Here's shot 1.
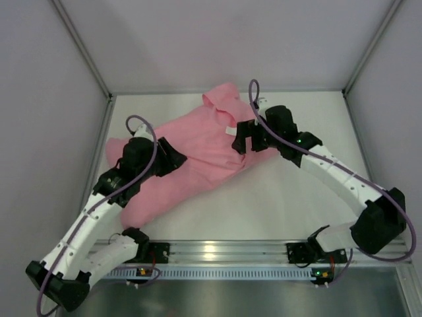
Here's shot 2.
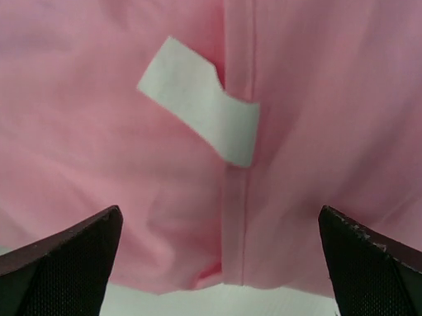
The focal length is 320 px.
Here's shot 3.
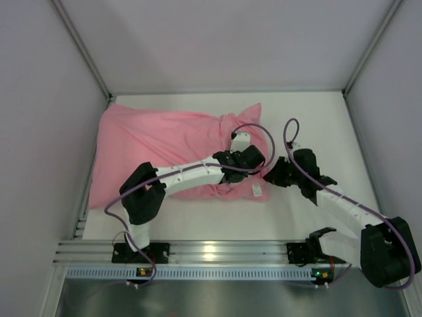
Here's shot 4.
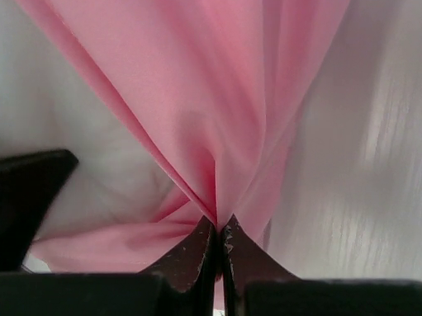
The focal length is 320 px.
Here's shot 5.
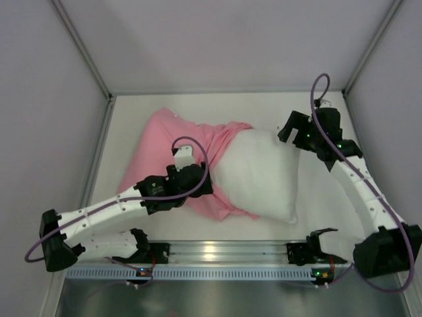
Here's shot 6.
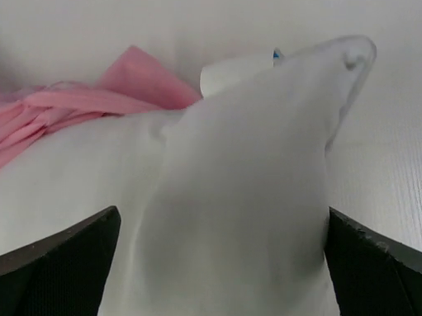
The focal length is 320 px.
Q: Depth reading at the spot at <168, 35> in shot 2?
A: Depth: 15.8 centimeters.
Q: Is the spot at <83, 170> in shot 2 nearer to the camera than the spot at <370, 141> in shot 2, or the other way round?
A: The spot at <370, 141> in shot 2 is nearer.
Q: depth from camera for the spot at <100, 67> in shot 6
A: That's 43.2 centimeters.
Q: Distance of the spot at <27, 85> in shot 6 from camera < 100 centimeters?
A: Yes
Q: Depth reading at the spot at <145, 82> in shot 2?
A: 16.2 centimeters or so.
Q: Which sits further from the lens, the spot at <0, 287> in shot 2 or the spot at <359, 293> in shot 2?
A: It would be the spot at <359, 293> in shot 2.
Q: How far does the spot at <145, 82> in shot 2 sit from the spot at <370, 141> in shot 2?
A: ~11.0 centimeters
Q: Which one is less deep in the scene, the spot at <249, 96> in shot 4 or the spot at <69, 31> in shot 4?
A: The spot at <249, 96> in shot 4 is closer.
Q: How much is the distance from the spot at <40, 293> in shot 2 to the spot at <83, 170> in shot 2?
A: Approximately 11.5 centimeters.
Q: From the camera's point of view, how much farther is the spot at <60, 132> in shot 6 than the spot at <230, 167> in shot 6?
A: Roughly 8.3 centimeters.
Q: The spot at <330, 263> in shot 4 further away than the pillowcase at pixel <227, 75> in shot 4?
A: Yes
